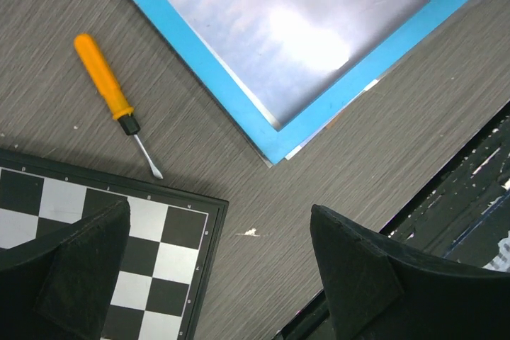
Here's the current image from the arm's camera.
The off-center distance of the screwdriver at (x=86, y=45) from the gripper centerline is 109 millimetres to the left.
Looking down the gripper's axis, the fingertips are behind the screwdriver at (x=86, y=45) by 153 millimetres.
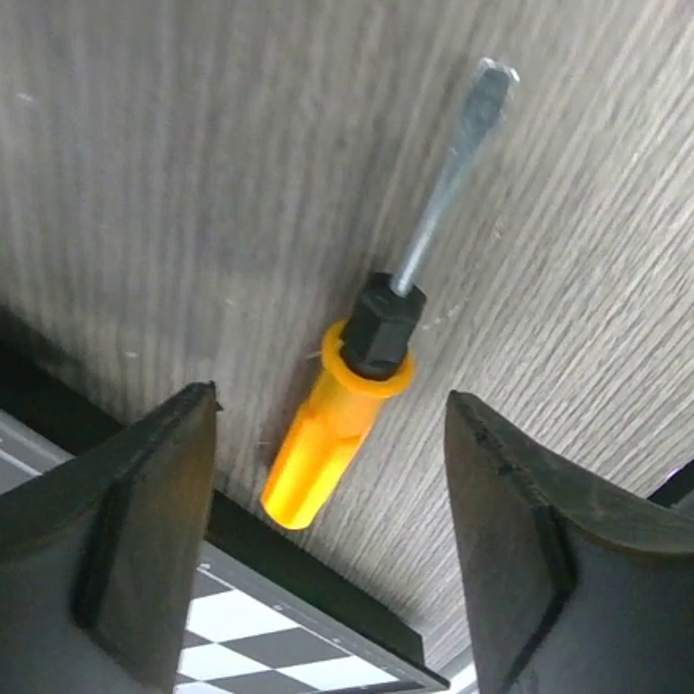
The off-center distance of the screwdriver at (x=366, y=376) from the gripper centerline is 8 millimetres to the right.
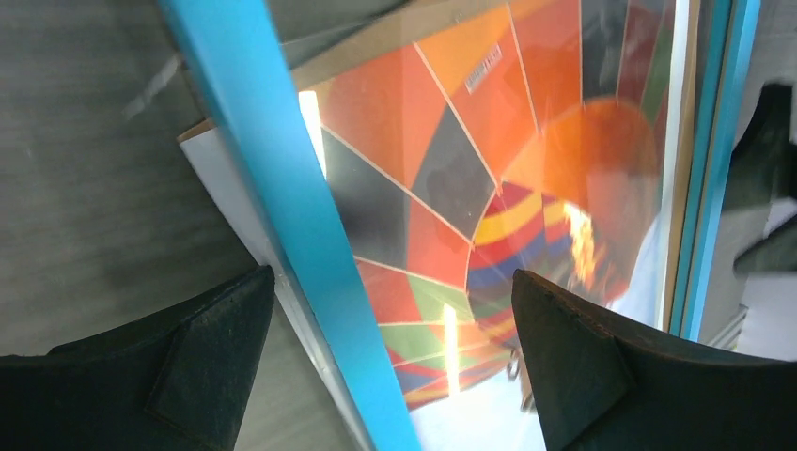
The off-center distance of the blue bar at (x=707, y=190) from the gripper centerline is 264 millimetres to the right.
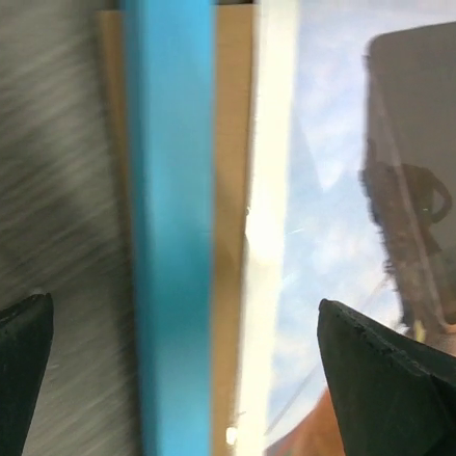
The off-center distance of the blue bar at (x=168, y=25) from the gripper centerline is 4 millimetres to the left.
